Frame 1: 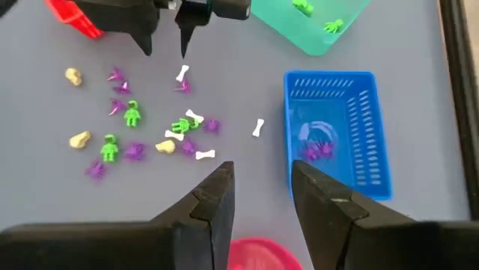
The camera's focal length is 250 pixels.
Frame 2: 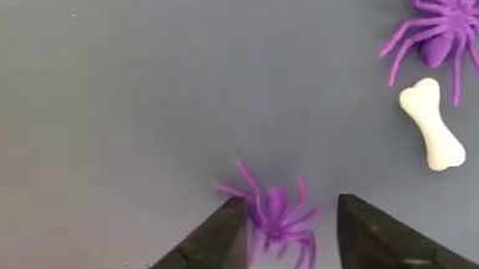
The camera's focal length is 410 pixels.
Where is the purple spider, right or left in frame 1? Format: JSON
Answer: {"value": "left"}
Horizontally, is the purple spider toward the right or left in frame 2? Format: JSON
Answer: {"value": "right"}
